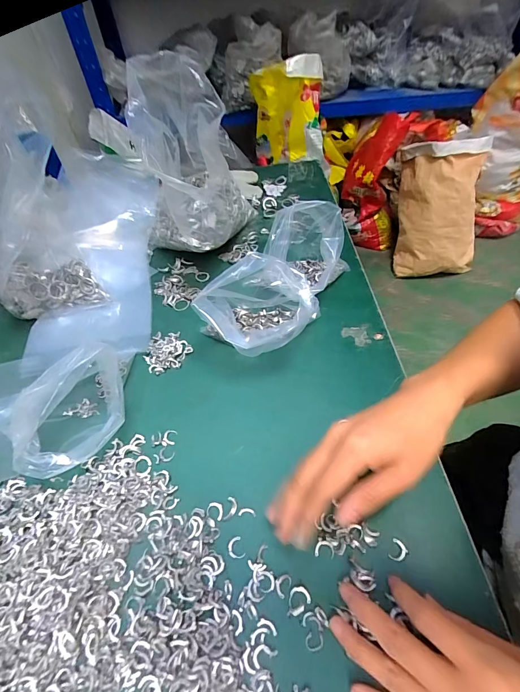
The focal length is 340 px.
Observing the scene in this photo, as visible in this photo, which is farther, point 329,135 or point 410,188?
point 329,135

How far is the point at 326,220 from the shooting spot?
0.385m

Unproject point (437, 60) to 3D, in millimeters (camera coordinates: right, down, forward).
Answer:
(769, -1236, 1470)

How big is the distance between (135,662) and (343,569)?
155mm

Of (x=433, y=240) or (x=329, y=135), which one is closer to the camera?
(x=433, y=240)

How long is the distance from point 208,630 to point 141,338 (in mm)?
292

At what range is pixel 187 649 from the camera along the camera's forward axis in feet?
0.739

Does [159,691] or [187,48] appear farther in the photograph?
[187,48]

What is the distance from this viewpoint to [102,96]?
4.921 feet

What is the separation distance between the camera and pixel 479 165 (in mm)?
1291

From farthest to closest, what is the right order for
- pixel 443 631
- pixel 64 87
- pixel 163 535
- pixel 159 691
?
pixel 64 87
pixel 163 535
pixel 159 691
pixel 443 631

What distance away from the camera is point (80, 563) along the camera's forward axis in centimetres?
25.9

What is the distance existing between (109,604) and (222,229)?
1.400ft

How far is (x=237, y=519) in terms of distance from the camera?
0.279 m

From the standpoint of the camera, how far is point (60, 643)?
0.231 m

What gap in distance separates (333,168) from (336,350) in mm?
1546

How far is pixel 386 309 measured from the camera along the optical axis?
4.694 ft

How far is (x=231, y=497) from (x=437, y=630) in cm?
16.1

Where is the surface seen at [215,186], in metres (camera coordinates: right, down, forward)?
(-0.060, -0.217, 0.462)

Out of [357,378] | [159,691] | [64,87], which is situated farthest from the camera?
[64,87]

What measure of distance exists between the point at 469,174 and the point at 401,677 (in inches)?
61.68

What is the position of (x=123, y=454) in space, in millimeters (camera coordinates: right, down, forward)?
(-129, 102, 321)

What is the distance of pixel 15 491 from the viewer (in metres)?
0.306
